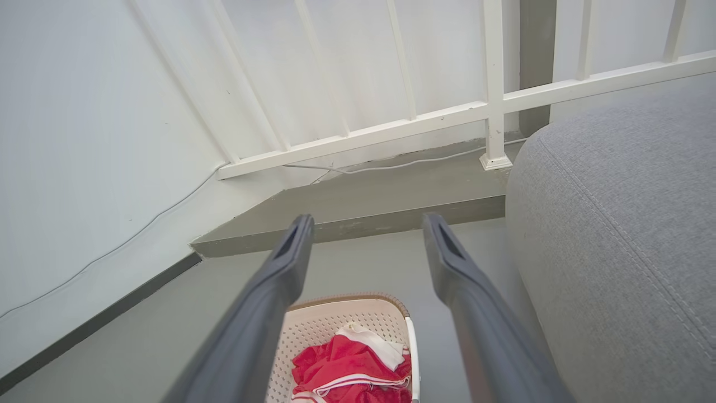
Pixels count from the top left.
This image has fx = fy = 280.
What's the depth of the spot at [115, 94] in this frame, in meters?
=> 0.685 meters
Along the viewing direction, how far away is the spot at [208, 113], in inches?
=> 31.8 inches
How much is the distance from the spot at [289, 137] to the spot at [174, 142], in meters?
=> 0.361 meters
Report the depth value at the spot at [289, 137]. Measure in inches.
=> 39.4 inches
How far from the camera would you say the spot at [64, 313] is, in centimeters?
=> 77.0 centimeters
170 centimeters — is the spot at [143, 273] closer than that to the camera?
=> yes
